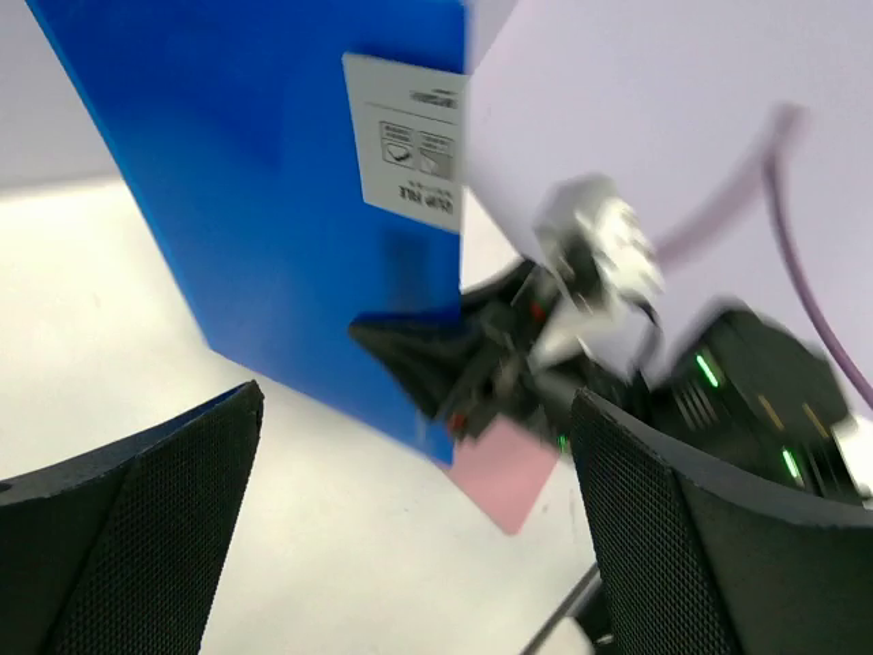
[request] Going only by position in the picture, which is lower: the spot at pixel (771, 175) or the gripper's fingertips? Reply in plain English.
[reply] The gripper's fingertips are lower in the picture.
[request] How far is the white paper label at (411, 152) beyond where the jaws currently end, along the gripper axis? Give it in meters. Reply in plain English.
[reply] It's 0.104 meters.
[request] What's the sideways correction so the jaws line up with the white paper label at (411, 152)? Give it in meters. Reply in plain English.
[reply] Estimate: 0.005 meters left.
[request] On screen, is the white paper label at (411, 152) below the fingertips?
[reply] No.
